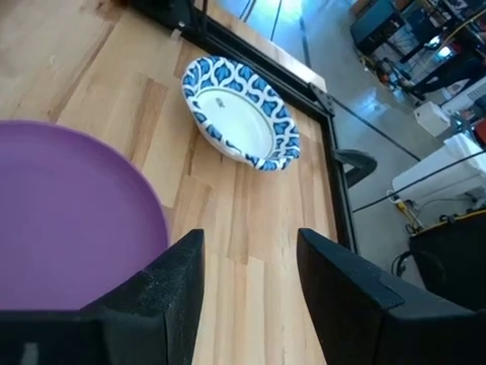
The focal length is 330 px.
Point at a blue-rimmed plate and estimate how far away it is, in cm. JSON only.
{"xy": [244, 122], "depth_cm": 48.1}
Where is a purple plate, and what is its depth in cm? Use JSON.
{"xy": [28, 203], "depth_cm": 25.7}
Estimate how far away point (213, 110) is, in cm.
45.9
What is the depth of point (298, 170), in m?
0.503
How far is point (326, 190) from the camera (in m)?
0.520
